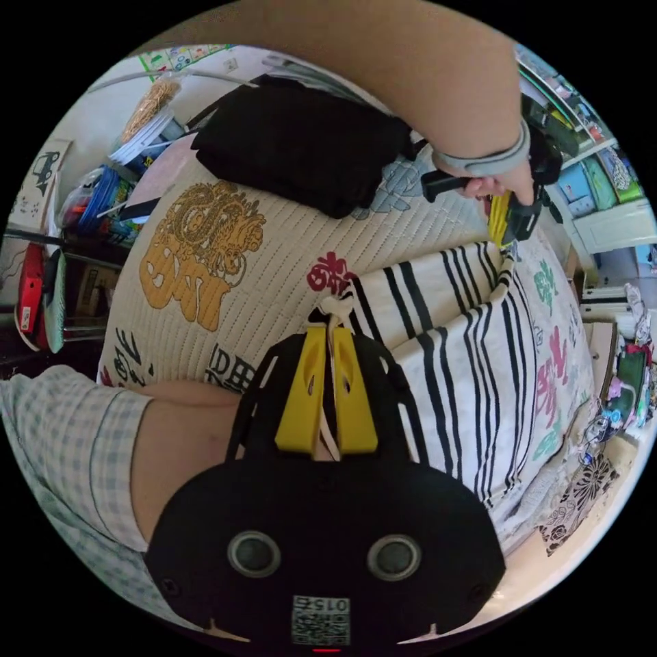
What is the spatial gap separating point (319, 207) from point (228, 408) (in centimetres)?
18.3

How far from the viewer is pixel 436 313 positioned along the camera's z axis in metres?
0.140

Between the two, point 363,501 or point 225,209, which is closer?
point 363,501

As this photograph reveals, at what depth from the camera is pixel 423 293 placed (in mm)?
140

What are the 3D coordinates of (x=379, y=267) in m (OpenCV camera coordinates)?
(0.039, -0.051, 0.142)

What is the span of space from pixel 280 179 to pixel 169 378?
0.217m

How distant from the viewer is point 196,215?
0.143 m

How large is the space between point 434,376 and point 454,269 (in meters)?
0.092

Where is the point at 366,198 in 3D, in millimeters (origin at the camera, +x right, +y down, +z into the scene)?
(31, -114, 138)

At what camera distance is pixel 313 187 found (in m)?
0.137

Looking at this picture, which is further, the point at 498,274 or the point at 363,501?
the point at 498,274

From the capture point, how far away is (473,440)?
140 mm

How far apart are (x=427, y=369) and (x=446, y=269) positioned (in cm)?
8.5

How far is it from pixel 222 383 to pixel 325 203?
0.175 m

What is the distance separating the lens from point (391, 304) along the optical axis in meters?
0.139

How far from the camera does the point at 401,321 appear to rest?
13.9cm

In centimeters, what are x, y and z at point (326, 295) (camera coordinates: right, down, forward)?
(-0.3, -2.8, 14.0)

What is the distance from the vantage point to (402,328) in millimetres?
139

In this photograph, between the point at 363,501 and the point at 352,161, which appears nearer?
the point at 363,501

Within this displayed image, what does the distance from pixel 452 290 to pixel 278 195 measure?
0.173 meters

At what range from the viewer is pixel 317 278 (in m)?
0.139
